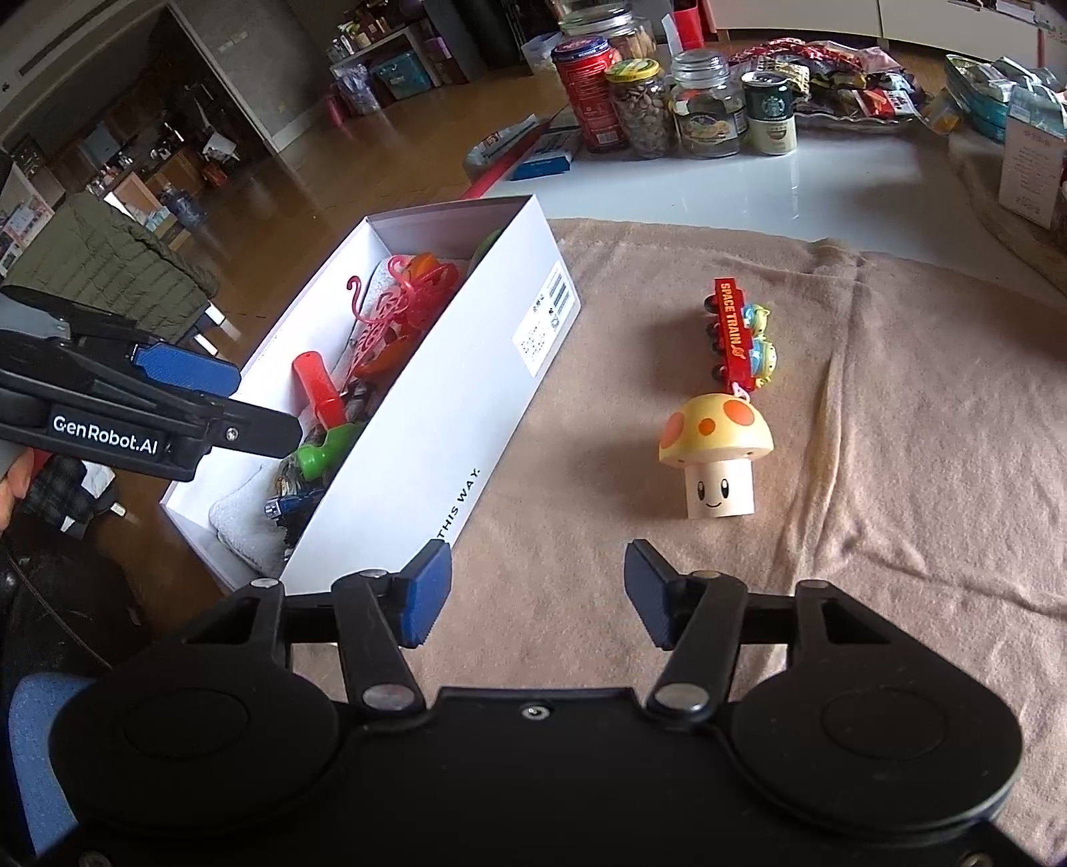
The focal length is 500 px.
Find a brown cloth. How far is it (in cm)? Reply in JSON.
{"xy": [909, 483], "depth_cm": 24.3}
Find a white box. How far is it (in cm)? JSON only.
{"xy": [413, 479], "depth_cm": 29.2}
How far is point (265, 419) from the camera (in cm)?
16.3
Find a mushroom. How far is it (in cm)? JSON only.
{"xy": [717, 435], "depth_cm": 24.6}
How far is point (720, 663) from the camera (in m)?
0.064
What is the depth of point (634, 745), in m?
0.049
